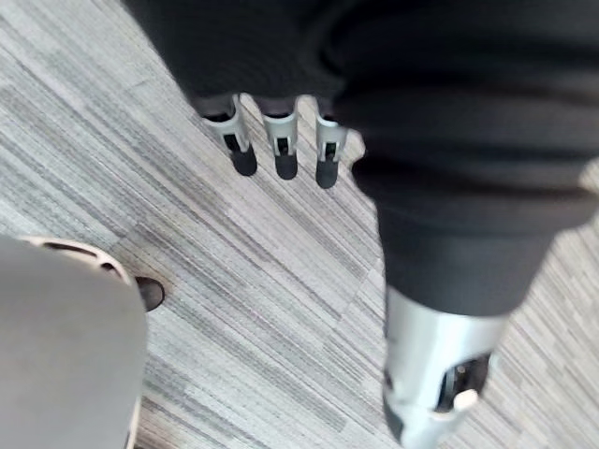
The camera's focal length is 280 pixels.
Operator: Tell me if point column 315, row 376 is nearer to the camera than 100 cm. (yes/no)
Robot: yes
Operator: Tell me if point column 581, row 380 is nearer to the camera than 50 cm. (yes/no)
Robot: no
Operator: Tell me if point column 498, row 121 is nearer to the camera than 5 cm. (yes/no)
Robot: no
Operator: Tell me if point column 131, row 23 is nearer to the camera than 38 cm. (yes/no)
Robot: no
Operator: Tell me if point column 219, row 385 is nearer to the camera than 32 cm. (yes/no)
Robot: no
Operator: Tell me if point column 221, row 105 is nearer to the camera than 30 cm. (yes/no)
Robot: yes
